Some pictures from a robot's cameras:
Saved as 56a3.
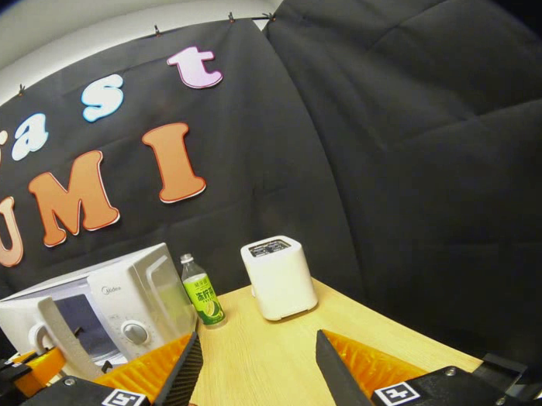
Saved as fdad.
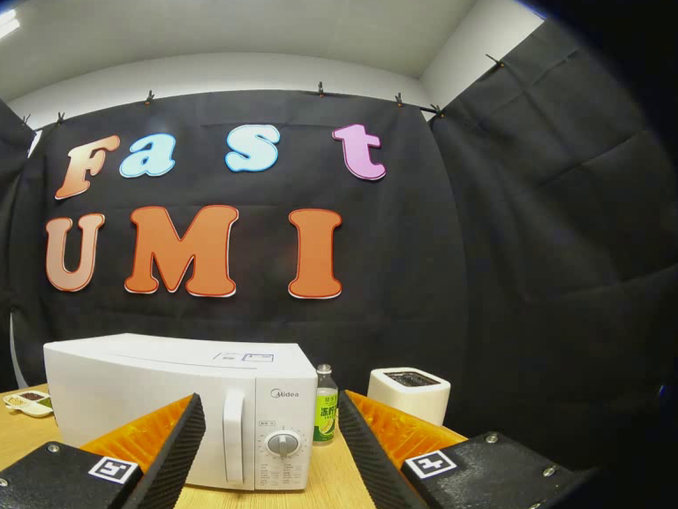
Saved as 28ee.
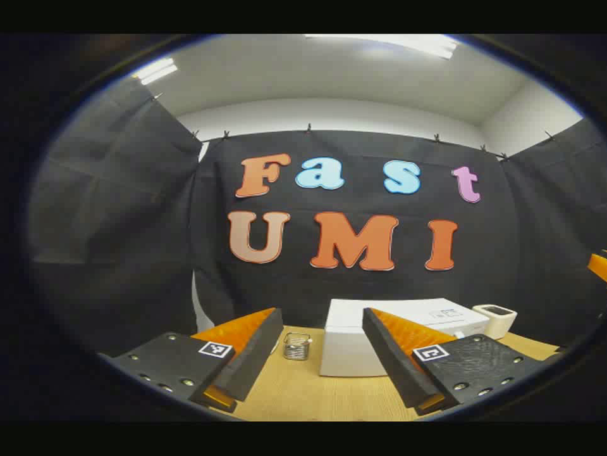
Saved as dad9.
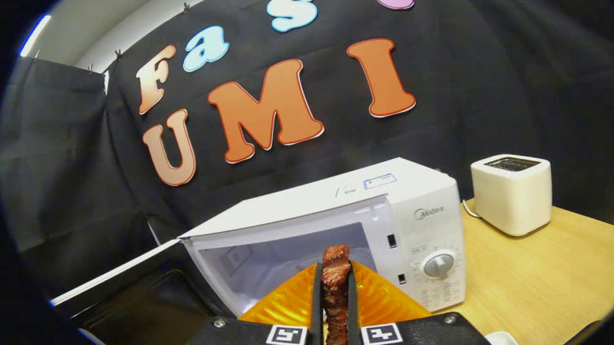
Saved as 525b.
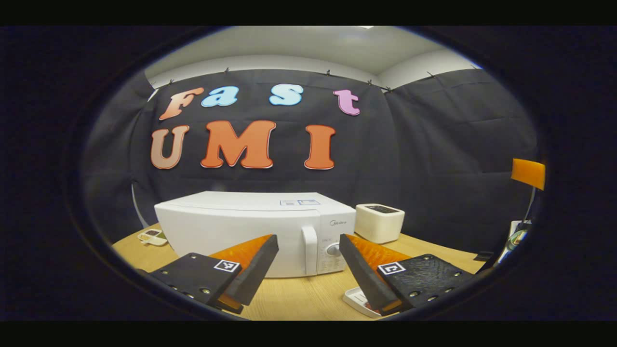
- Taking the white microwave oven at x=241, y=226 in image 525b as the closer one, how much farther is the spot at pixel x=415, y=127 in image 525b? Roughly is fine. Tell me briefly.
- It's 563 millimeters deeper.
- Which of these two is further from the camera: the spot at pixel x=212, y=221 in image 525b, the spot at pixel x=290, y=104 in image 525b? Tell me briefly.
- The spot at pixel x=290, y=104 in image 525b, it's more distant.
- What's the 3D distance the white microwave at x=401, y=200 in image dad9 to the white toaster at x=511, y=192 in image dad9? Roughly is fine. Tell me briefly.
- ~312 millimeters
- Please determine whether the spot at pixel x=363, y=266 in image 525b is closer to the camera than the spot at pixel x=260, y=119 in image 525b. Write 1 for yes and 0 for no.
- 1
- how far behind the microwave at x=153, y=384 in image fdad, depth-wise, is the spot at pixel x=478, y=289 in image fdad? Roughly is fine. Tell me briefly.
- Depth difference is 643 millimeters.
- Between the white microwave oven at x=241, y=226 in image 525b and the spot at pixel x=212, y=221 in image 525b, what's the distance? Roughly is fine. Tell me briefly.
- ~51 millimeters
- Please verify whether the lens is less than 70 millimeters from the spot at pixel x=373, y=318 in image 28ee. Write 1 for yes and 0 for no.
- 0
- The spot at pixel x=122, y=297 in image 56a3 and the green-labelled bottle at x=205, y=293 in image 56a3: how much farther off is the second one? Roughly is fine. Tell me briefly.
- Around 225 millimeters, I think.
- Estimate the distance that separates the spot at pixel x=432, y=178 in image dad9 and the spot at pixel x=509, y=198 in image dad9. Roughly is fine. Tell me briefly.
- The distance is about 268 millimeters.
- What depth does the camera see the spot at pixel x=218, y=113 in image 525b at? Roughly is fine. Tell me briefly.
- Estimated at 682 millimeters.
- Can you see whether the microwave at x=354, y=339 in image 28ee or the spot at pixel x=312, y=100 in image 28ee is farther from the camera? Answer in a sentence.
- The spot at pixel x=312, y=100 in image 28ee is the more distant one.
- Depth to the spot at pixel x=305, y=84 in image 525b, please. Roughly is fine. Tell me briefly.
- Its depth is about 822 millimeters.
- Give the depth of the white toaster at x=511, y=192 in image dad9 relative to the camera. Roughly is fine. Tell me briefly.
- I'd estimate 316 millimeters.
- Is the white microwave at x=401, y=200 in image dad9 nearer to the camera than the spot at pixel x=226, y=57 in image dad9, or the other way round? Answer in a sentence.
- That would be the white microwave at x=401, y=200 in image dad9.
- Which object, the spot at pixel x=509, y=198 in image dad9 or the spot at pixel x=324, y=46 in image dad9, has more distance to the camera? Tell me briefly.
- The spot at pixel x=324, y=46 in image dad9, I'd say.
